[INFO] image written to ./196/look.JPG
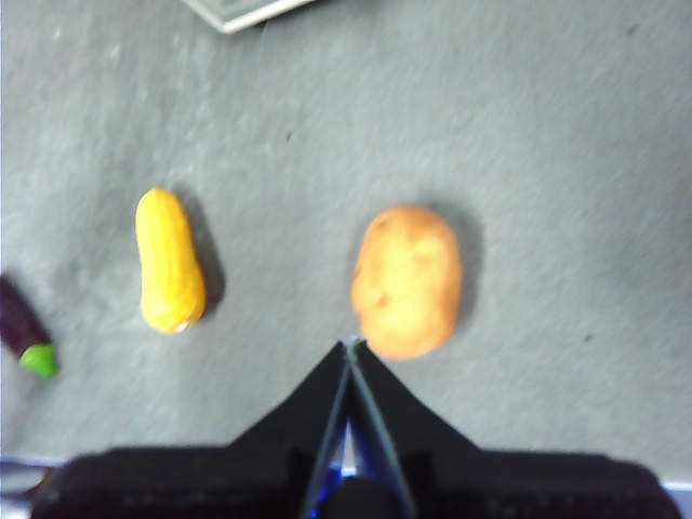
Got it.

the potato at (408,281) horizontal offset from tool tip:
right by 29 mm
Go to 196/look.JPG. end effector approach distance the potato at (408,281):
126 mm
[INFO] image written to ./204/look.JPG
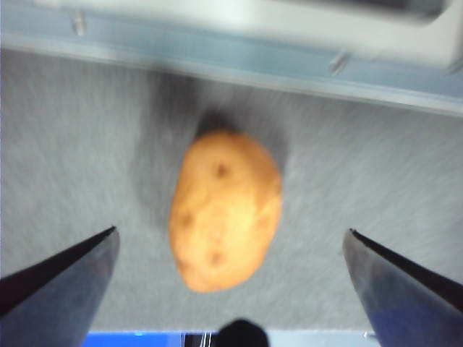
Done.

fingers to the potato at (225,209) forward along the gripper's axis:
30 mm
